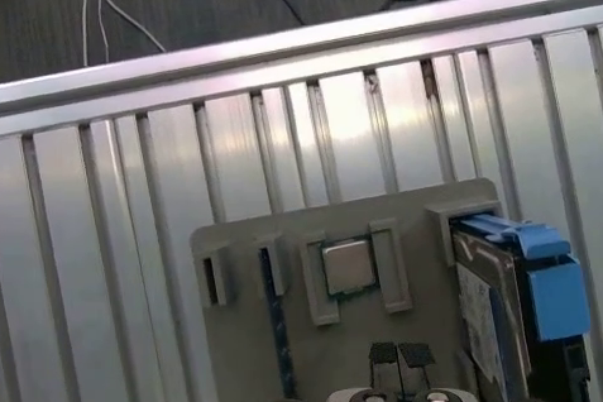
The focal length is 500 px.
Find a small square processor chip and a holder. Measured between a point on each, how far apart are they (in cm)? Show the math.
Small square processor chip: pixel (345, 266), depth ≈ 32.5 cm
Holder: pixel (425, 300), depth ≈ 33.3 cm
Offset in the image plane ≈ 5.8 cm
Depth offset = 33.3 − 32.5 = 0.8 cm
Straight-line distance = √(offset in the image plane² + depth offset²) = √(5.8² + 0.8²) = 5.9 cm
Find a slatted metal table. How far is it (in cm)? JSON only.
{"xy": [596, 105], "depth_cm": 34.9}
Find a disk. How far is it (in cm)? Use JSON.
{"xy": [501, 306], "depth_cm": 21.4}
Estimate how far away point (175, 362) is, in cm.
34.0
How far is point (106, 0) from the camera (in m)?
1.186
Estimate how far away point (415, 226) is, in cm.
33.4
